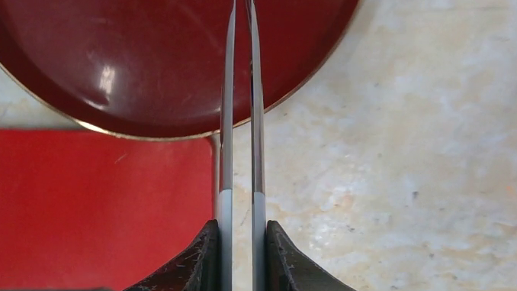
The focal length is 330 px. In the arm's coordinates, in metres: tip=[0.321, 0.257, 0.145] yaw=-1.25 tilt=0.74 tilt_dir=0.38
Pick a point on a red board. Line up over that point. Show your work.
Red board: pixel (95, 201)
Spot straight below the gripper: (255, 188)
Offset right in the picture ≈ -0.133 m
Offset up in the picture ≈ -0.013 m
Picture right, in the arm's axes = (cos(yaw), sin(yaw)) = (cos(-1.25), sin(-1.25)) = (0.315, -0.949)
Picture up, in the arm's axes = (-sin(yaw), cos(yaw)) = (0.949, 0.315)
Move = offset right * picture right + offset up * picture up = -0.133 * (0.315, -0.949) + (-0.013) * (0.949, 0.315) = (-0.054, 0.122) m
Target = tip + move = (0.321, 0.257) + (-0.054, 0.122) = (0.267, 0.379) m
Length of the move = sqrt((-0.054)^2 + 0.122^2) = 0.133 m
Lined up before the move (within 0.02 m)? 0.133 >= 0.02, so no
